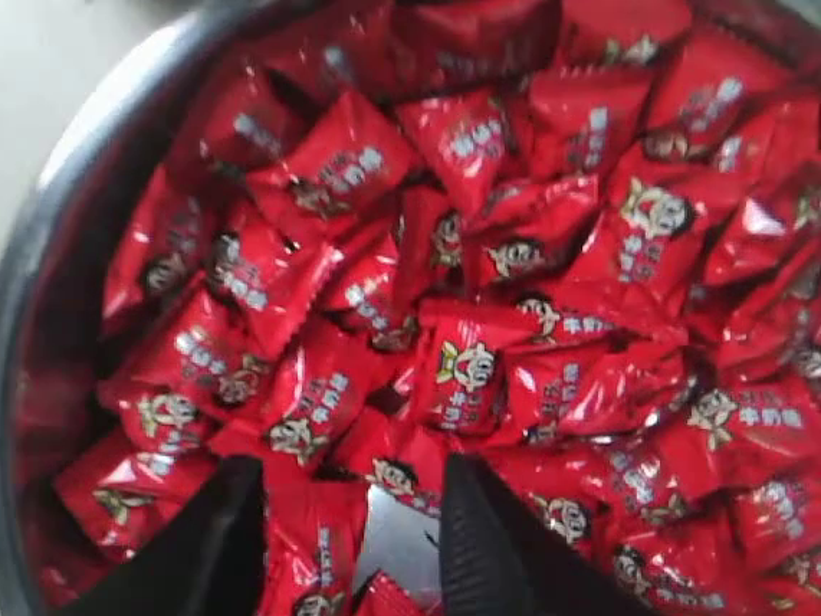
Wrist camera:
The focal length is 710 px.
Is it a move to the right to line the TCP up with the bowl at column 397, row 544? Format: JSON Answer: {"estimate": true}
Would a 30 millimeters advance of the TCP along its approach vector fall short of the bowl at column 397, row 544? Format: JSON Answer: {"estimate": true}
